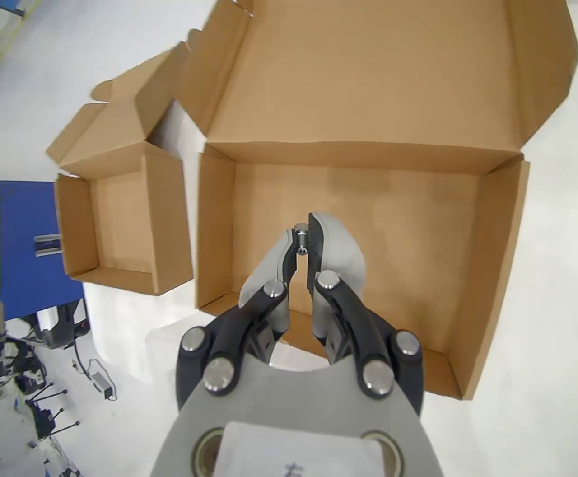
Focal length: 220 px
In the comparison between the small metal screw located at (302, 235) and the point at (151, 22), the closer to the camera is the small metal screw located at (302, 235).
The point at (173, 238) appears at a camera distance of 33.8cm.
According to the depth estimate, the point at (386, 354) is 6.4cm from the camera.
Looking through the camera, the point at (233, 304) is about 30.4cm away.
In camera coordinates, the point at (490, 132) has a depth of 16.1cm.
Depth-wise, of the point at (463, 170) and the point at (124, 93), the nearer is the point at (463, 170).
